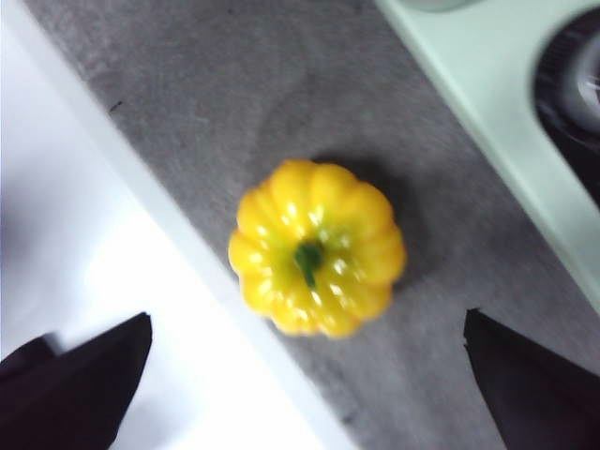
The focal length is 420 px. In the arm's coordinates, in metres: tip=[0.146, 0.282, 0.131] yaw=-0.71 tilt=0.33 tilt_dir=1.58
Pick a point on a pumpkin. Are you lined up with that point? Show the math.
Pumpkin: pixel (318, 247)
Where the gripper would land: (337, 279)
Error right in the image: about -0.008 m
Error up in the image: about 0.013 m
Image right, in the arm's axes = (cos(yaw), sin(yaw)) = (cos(-0.71), sin(-0.71)) = (0.758, -0.652)
Image up, in the arm's axes = (-sin(yaw), cos(yaw)) = (0.652, 0.758)
Move = error right * image right + error up * image up = -0.008 * (0.758, -0.652) + 0.013 * (0.652, 0.758) = (0.002, 0.015) m
Goal = tip + move = (0.146, 0.282) + (0.002, 0.015) = (0.148, 0.297) m
Length of the move = sqrt(0.002^2 + 0.015^2) = 0.015 m
Lined up (within 0.02 m)? 0.015 < 0.02, so yes
